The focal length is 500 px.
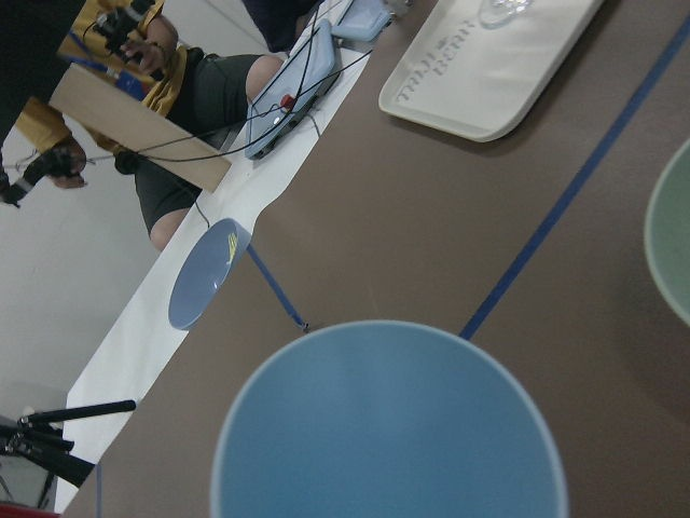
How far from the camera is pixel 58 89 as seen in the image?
1037mm

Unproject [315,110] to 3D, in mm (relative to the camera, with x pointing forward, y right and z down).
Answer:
(988, -59, -298)

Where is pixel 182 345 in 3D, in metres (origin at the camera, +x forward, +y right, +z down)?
(0.711, -0.231, 0.119)

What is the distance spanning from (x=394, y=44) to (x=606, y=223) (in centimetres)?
41.3

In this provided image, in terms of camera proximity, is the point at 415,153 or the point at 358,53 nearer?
the point at 415,153

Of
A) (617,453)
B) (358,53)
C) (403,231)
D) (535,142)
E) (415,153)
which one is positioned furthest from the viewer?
(358,53)

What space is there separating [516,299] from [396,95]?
1.032 feet

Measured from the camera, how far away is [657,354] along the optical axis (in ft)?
0.847

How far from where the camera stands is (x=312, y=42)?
1.081 metres

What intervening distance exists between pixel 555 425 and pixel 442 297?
13.1 centimetres

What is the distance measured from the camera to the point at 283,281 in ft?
1.898

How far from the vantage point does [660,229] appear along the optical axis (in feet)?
0.762

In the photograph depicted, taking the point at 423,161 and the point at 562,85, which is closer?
the point at 562,85

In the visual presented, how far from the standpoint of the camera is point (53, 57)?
1.012 meters

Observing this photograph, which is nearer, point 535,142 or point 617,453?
point 617,453

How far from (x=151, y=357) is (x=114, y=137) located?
0.493 metres

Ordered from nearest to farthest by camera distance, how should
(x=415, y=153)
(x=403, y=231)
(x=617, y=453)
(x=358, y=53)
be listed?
1. (x=617, y=453)
2. (x=403, y=231)
3. (x=415, y=153)
4. (x=358, y=53)

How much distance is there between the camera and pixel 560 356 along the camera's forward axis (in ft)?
0.973

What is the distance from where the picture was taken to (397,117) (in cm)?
54.9

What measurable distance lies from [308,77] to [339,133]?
1.422 ft

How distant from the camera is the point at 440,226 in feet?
1.385

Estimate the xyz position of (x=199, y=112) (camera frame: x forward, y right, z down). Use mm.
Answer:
(1456, -422, -433)

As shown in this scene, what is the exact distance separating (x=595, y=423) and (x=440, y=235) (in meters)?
0.194
